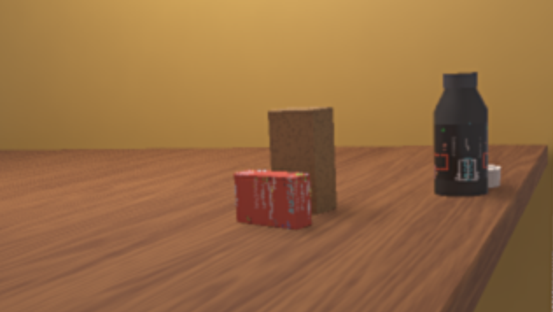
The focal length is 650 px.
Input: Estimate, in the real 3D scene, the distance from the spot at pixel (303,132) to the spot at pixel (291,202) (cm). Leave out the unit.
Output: 7
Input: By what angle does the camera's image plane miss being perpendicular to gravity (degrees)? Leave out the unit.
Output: 84
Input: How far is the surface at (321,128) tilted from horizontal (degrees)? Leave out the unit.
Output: 90
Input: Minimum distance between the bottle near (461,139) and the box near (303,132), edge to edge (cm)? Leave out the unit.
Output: 10
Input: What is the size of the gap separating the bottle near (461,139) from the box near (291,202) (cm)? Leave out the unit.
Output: 15
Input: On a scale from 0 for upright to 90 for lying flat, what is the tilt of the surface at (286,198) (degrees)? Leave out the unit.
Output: 0
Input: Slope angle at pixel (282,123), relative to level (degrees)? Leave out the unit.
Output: 90
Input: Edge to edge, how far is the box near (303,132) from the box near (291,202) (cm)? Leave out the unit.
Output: 3
